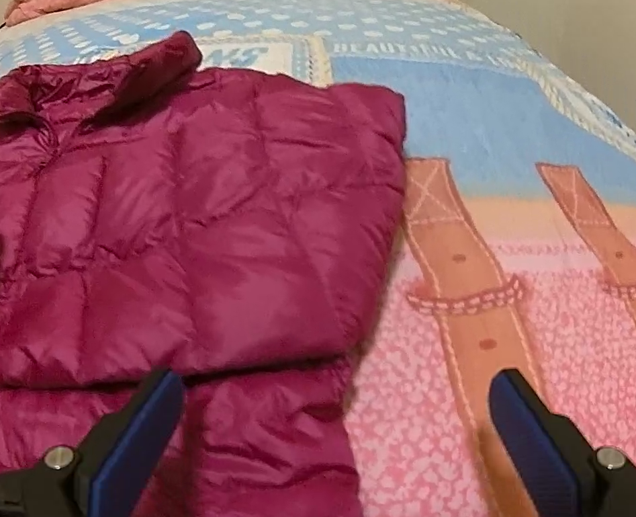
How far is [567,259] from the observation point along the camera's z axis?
0.203 m

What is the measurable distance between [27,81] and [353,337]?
382 mm

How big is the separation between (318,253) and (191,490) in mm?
96

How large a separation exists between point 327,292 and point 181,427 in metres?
0.069

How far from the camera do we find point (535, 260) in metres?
0.203

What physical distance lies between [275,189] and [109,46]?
52.3 cm

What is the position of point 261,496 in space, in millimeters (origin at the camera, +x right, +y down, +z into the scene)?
(-17, 67, 102)

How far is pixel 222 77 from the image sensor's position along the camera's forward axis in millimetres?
302

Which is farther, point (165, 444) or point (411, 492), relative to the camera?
point (411, 492)

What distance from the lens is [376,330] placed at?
0.170 metres

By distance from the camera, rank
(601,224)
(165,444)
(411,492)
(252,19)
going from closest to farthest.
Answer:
(165,444) → (411,492) → (601,224) → (252,19)

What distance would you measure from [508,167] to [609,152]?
15.7 centimetres

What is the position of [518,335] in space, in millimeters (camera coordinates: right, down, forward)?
(89, 34, 166)

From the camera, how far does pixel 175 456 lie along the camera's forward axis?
0.358ft

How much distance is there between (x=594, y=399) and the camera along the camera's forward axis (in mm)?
139

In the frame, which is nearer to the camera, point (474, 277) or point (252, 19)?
point (474, 277)

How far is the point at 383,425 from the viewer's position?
13.9cm

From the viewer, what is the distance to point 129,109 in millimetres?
268

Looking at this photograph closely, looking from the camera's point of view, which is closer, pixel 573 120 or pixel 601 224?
pixel 601 224

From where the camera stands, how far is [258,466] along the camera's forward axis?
0.108 metres

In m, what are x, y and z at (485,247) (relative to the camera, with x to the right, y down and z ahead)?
(0.091, -0.006, 0.210)

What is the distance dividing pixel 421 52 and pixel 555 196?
305 mm

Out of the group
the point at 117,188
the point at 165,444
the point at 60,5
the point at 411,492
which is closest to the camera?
the point at 165,444
